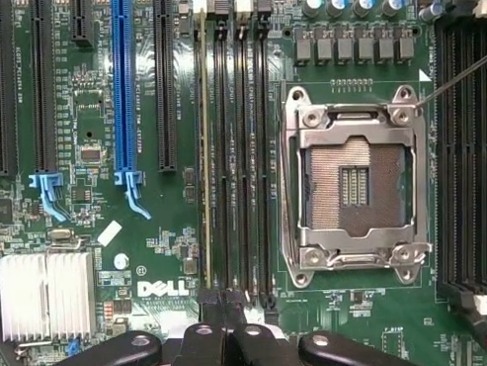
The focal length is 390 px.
Question: I'm about to grab the silver heatsink seen at (47, 298). How wide is it? (Unit: inches) Round it.
Answer: Approximately 2 in.

Question: Could you estimate how far the silver heatsink seen at (47, 298) is from the camera? (Unit: inches) Round it.
Answer: Approximately 8 in.

Question: What's the as-the-crow-flies distance from the motherboard seen at (225, 151) to the silver heatsink seen at (47, 298)? (Unit: inches) Round it.
Answer: Approximately 5 in.

